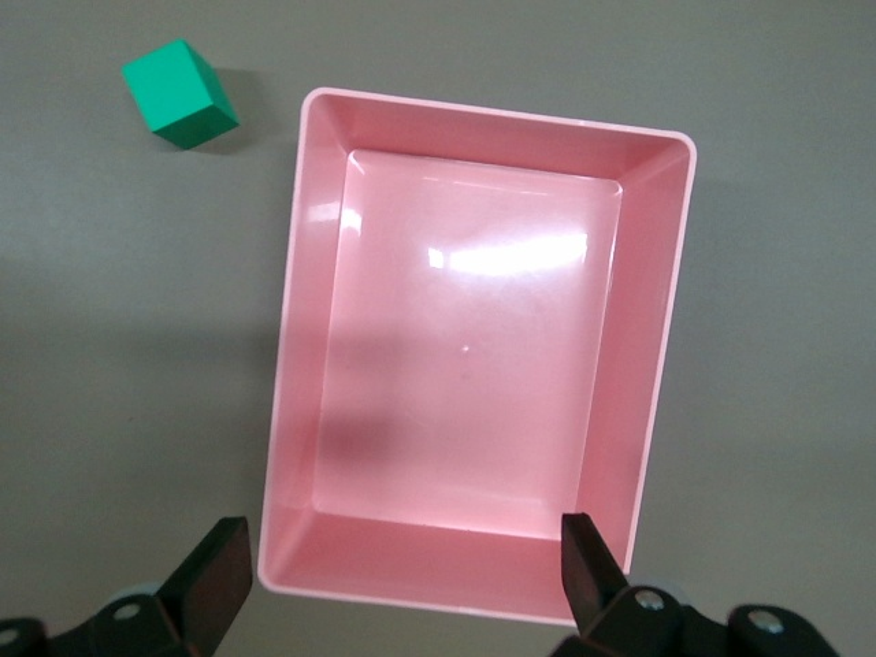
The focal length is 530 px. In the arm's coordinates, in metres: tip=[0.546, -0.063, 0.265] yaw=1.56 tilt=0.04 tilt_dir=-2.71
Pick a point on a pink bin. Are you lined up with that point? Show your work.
Pink bin: pixel (482, 273)
Where the gripper would land: (431, 379)
Error right in the image: about 0.043 m
Error up in the image: about 0.084 m
Image right, in the arm's axes = (cos(yaw), sin(yaw)) = (cos(1.56), sin(1.56)) = (0.011, 1.000)
Image up, in the arm's axes = (-sin(yaw), cos(yaw)) = (-1.000, 0.011)
Move = error right * image right + error up * image up = 0.043 * (0.011, 1.000) + 0.084 * (-1.000, 0.011) = (-0.084, 0.044) m
Target = tip + move = (0.546, -0.063) + (-0.084, 0.044) = (0.462, -0.019) m
Distance to move = sqrt((-0.084)^2 + 0.044^2) = 0.095 m
Lined up (within 0.02 m)? 0.095 >= 0.02, so no
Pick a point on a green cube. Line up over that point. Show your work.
Green cube: pixel (174, 88)
Where the gripper would land: (431, 379)
Error right in the image: about -0.171 m
Error up in the image: about 0.214 m
Image right, in the arm's axes = (cos(yaw), sin(yaw)) = (cos(1.56), sin(1.56)) = (0.011, 1.000)
Image up, in the arm's axes = (-sin(yaw), cos(yaw)) = (-1.000, 0.011)
Move = error right * image right + error up * image up = -0.171 * (0.011, 1.000) + 0.214 * (-1.000, 0.011) = (-0.216, -0.169) m
Target = tip + move = (0.546, -0.063) + (-0.216, -0.169) = (0.330, -0.232) m
Distance to move = sqrt((-0.216)^2 + (-0.169)^2) = 0.274 m
Lined up before the move (within 0.02 m)? 0.274 >= 0.02, so no
